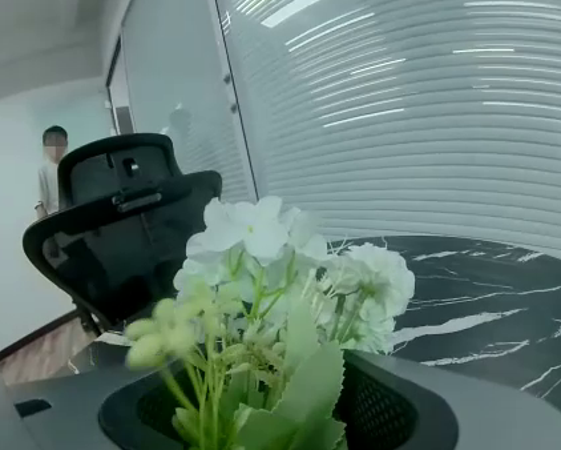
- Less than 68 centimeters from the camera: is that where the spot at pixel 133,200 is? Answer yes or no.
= Yes
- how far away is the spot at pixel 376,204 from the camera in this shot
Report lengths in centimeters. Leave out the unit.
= 42.1
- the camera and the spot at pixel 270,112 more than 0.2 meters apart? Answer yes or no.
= Yes
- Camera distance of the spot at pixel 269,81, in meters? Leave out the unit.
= 0.480
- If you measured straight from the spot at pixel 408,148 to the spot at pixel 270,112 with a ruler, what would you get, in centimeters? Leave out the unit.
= 35.3
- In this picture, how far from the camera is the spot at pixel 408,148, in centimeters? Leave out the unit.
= 34.3
